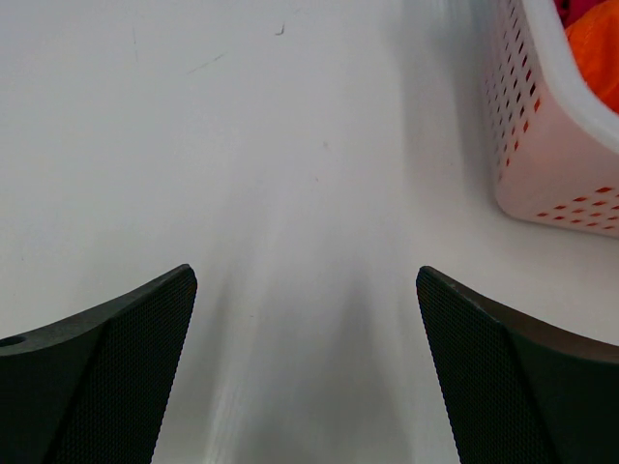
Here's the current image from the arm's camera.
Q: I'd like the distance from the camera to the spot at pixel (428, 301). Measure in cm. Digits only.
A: 14.0
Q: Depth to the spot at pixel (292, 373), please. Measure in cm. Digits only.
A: 17.9
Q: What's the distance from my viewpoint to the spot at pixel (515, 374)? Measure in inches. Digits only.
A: 3.2
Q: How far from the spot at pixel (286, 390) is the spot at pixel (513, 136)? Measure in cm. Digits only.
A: 17.4
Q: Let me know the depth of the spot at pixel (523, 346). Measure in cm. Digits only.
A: 7.8
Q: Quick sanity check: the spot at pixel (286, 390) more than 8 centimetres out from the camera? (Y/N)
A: Y
